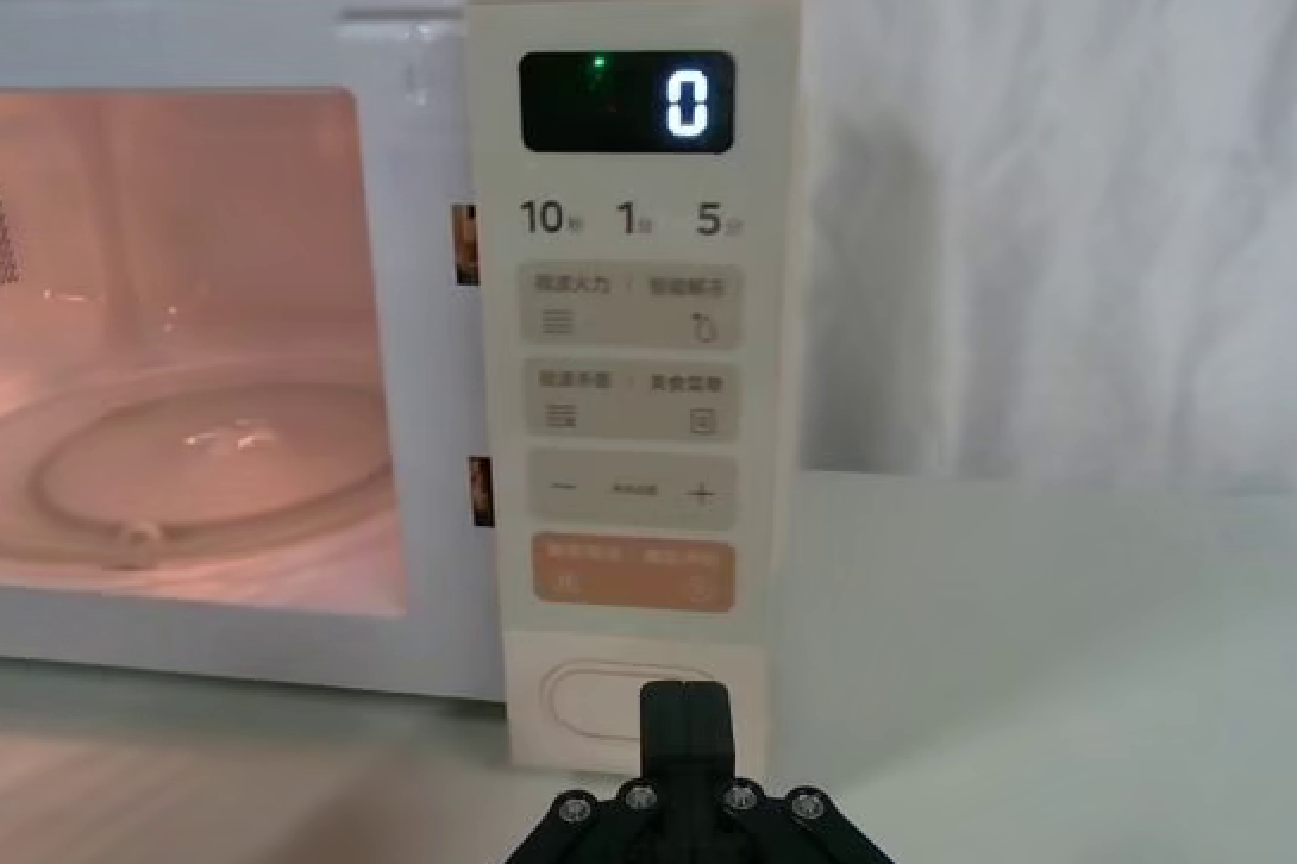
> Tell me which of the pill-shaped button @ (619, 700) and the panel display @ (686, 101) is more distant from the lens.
The pill-shaped button lies farther out.
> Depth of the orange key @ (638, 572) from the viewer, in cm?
The depth is 27.4 centimetres.
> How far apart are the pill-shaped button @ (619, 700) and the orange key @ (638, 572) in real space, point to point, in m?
Around 0.047 metres, point to point.
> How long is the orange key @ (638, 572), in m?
Roughly 0.059 metres.
